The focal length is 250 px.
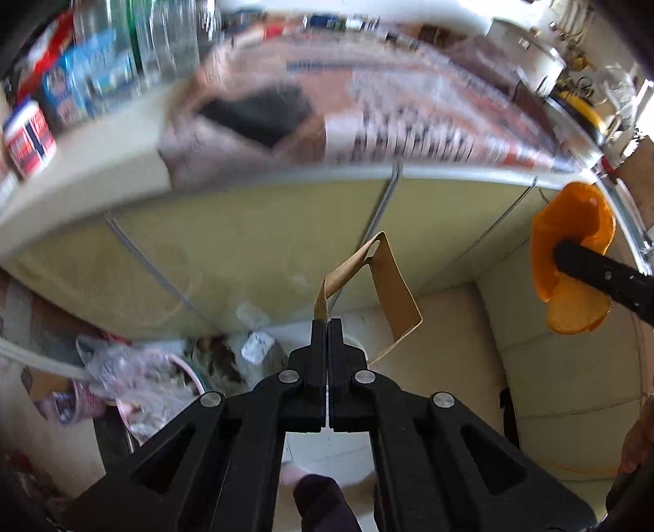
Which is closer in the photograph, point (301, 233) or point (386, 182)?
point (386, 182)

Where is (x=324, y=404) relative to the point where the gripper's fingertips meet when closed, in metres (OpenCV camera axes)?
(-0.001, 0.009, -0.060)

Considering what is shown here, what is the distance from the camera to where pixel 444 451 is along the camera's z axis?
46mm

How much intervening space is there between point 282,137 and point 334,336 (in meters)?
0.146

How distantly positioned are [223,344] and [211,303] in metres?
0.293

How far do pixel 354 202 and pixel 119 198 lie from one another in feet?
0.876

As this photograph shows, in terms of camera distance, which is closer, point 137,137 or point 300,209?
point 137,137

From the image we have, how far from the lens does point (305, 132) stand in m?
0.171

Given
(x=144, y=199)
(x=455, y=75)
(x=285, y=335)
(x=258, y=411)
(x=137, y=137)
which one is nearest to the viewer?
(x=258, y=411)

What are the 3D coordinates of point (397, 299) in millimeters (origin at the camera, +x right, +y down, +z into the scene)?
(48, 24, 167)

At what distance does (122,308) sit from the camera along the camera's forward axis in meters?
0.406

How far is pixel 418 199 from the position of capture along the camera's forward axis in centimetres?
32.8

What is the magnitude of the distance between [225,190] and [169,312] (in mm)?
417

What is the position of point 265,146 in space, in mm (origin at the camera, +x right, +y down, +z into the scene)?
(-46, -89, 171)

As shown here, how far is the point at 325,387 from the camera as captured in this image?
2.96 inches

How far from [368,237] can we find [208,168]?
278 mm

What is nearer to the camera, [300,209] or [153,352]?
[300,209]

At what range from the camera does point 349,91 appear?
0.663 feet

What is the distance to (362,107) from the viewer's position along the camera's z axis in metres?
0.189

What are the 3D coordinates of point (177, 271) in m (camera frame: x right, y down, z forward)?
(-0.234, 0.011, 0.344)

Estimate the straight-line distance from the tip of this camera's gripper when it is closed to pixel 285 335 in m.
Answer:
0.719

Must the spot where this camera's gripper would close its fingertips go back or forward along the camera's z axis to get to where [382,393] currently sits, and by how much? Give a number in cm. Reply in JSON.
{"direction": "back", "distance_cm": 6.1}

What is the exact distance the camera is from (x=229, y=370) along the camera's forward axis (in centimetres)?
68.9

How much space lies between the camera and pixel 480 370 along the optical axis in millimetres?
828

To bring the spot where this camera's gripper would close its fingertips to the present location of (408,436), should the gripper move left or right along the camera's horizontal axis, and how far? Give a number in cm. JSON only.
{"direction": "right", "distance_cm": 2.1}

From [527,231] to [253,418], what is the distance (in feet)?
2.746

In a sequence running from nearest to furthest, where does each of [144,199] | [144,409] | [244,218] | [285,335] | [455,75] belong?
[144,199]
[244,218]
[455,75]
[144,409]
[285,335]
